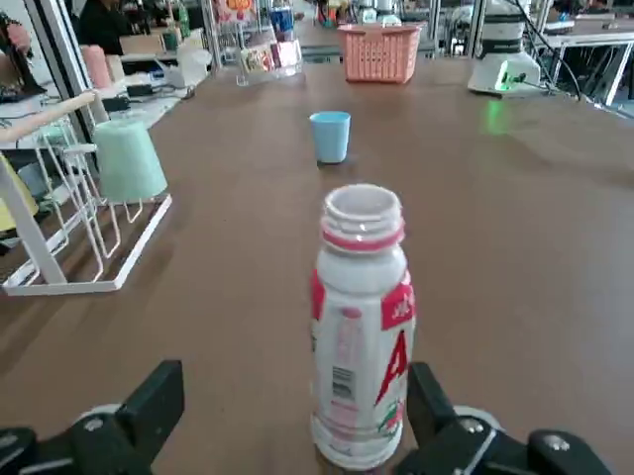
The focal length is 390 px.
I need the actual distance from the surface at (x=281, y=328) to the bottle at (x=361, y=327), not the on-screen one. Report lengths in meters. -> 0.205 meters.
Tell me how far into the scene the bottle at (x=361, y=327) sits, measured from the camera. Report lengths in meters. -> 0.193 meters.
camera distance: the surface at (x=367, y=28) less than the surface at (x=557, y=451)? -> Nope.
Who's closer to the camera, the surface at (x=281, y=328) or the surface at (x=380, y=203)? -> The surface at (x=380, y=203).
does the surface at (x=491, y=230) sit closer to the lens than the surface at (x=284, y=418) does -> Nope.
